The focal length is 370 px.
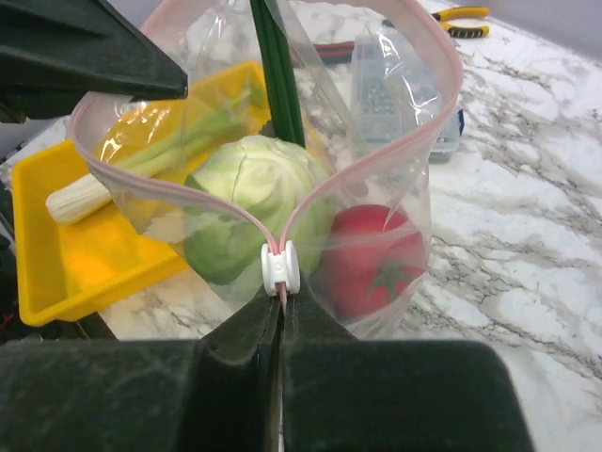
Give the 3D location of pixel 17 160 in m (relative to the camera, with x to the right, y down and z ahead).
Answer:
(-0.471, -0.111, 0.601)

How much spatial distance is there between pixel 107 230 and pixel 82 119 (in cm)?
38.9

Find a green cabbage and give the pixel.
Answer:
(251, 184)

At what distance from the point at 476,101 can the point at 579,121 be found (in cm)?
13.0

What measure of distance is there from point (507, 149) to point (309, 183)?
0.398 meters

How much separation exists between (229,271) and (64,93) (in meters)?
0.110

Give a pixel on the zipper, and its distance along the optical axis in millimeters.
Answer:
(280, 268), 117 millimeters

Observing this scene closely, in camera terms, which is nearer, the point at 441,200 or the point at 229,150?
the point at 229,150

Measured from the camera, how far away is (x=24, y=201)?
479mm

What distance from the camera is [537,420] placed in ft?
1.129

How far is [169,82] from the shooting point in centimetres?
16.6

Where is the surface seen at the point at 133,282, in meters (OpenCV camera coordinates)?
(-0.194, 0.061, 0.417)

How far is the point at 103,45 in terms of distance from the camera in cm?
15.9

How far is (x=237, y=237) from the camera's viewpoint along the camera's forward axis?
0.157 m

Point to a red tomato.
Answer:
[376, 256]

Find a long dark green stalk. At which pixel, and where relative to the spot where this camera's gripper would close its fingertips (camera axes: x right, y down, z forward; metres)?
(274,71), offset (-0.009, -0.100, 0.040)

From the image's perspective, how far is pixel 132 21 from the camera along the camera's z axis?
0.661 m

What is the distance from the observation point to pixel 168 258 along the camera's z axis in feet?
1.323

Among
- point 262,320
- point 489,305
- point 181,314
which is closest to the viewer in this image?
point 262,320

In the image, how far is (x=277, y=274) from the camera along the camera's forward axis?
116 millimetres

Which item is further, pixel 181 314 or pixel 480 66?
pixel 480 66

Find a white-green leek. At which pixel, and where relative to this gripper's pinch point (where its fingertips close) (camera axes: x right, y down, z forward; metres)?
[80,198], offset (-0.288, -0.059, 0.333)
